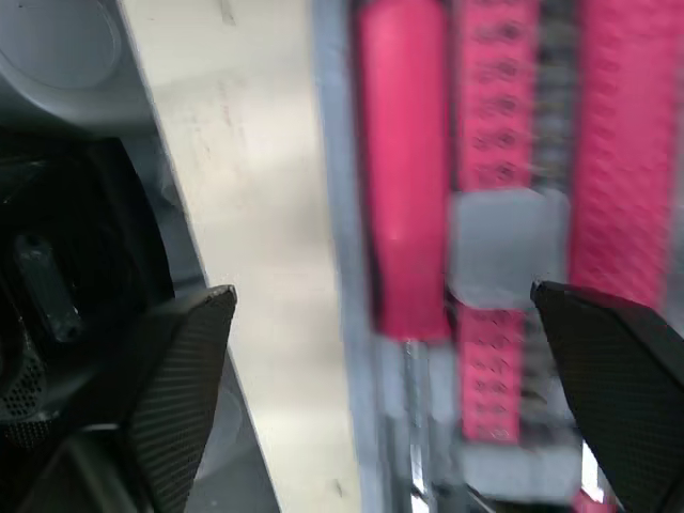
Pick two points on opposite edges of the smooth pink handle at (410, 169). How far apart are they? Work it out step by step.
True size ≈ 2.2 cm
Edge pixels: (367, 171), (448, 169)
Size in pixels = √((448 - 367)² + (171 - 169)²) = 81 px
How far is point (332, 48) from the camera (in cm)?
10.9
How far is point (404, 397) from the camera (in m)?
0.139
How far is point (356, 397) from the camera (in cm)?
14.2
